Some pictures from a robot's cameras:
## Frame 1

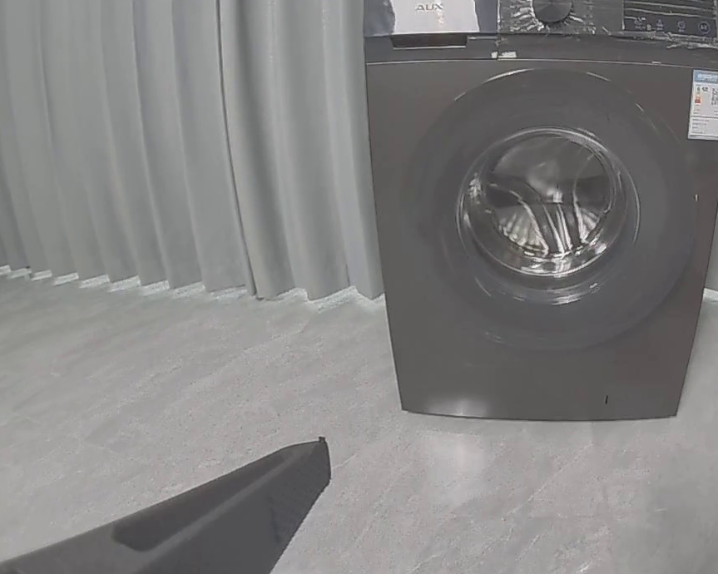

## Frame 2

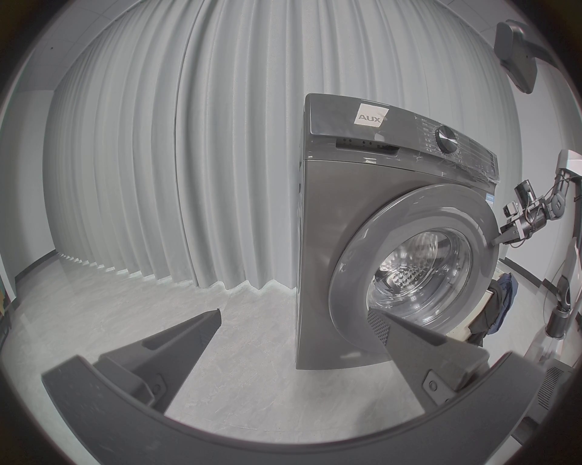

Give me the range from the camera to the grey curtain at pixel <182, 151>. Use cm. 65.2 centimeters.
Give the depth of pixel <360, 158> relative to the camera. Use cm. 24.6 centimeters.
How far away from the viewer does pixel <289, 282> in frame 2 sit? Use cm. 93.1 centimeters.
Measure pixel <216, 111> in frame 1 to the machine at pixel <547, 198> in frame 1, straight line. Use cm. 109.5 centimeters.
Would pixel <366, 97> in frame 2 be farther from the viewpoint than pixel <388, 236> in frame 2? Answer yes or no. Yes.
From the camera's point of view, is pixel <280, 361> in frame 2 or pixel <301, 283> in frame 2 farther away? Pixel <280, 361> in frame 2.
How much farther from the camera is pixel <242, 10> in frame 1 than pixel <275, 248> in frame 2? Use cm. 28.9 centimeters.
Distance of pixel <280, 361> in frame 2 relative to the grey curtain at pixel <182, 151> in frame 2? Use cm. 107.9 centimeters.
